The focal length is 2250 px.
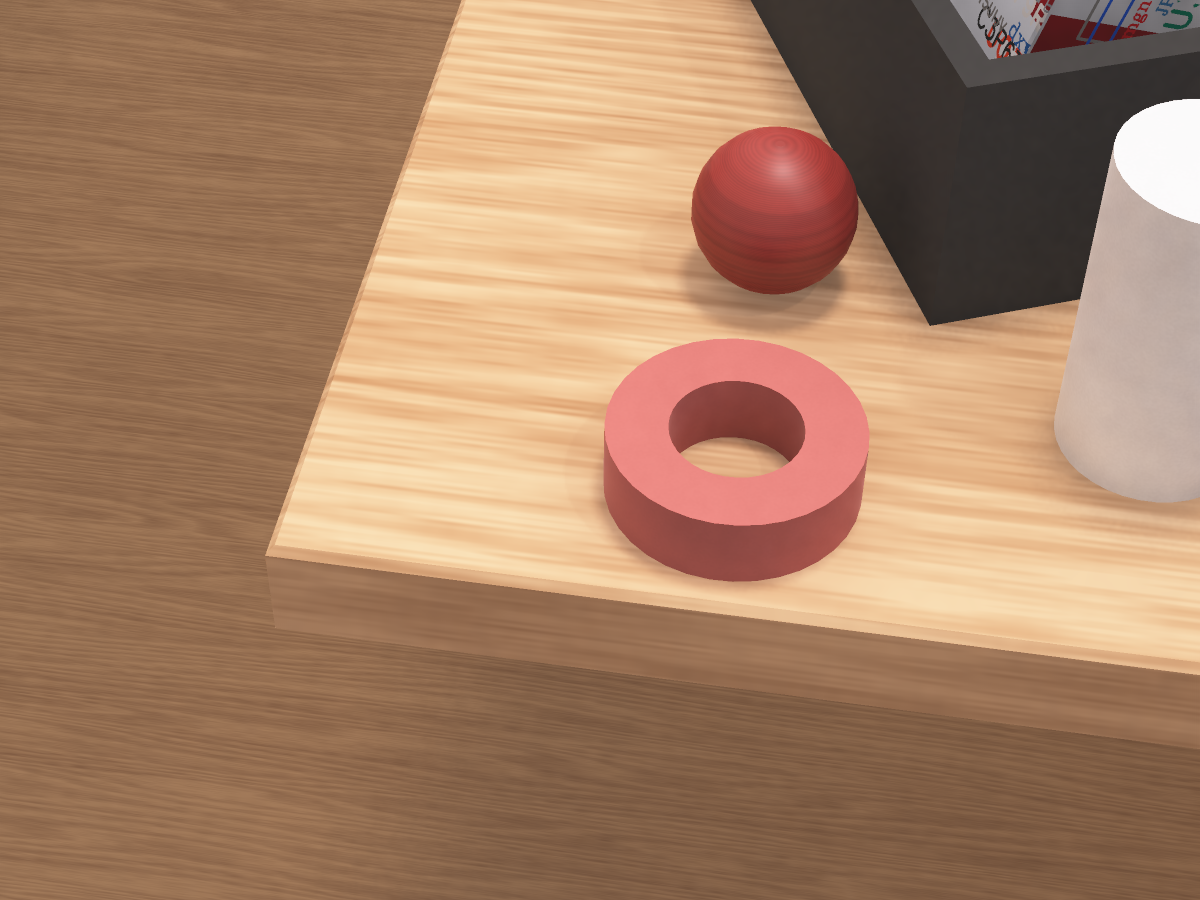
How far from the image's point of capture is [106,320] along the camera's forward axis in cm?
152.5

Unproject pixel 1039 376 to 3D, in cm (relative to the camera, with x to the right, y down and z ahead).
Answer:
(11.1, -1.8, 56.6)

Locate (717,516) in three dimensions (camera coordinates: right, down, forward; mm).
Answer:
(26, 15, 505)

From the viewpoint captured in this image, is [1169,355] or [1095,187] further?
[1095,187]

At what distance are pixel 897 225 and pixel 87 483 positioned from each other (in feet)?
3.033

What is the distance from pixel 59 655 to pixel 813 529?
35.18 inches

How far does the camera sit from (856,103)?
603mm

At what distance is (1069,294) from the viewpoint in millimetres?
584

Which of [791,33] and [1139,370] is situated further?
[791,33]

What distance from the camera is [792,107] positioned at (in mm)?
643

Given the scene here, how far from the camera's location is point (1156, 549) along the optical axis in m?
0.525

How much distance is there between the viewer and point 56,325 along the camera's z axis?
1521 mm

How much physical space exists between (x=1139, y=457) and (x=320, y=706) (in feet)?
2.735

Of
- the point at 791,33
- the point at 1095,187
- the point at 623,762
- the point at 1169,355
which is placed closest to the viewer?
the point at 1169,355

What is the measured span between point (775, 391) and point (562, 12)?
0.628ft

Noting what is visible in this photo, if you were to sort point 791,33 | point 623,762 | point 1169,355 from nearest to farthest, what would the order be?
point 1169,355 → point 791,33 → point 623,762

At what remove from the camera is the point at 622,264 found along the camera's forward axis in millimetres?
594

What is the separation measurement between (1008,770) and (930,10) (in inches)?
31.18

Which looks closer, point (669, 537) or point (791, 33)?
point (669, 537)

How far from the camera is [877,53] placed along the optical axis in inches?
22.85

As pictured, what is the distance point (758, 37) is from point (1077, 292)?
5.49 inches

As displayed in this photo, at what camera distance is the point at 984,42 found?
0.609 metres

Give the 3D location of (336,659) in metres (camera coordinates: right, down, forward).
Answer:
(-0.155, 0.123, 1.320)
